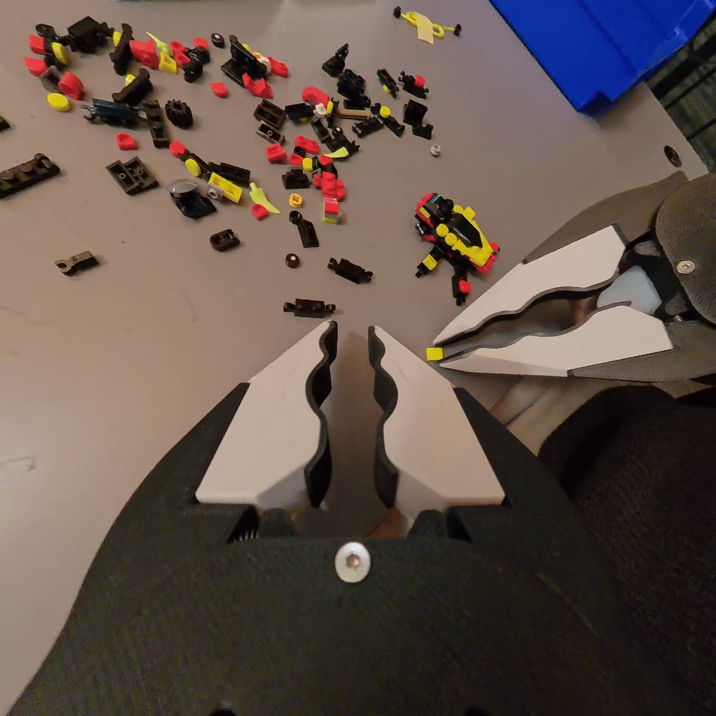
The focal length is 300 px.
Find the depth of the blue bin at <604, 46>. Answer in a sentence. The camera is 11.6 in from the blue bin at <604, 46>.
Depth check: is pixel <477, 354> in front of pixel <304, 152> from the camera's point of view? yes
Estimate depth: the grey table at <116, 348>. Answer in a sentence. The grey table at <116, 348> sits about 5.3 in away.
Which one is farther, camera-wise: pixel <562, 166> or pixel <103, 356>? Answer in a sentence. Pixel <562, 166> is deeper.
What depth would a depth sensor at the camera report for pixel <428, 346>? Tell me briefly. 7.6 in, roughly.
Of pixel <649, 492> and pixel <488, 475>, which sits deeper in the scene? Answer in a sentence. That would be pixel <649, 492>.
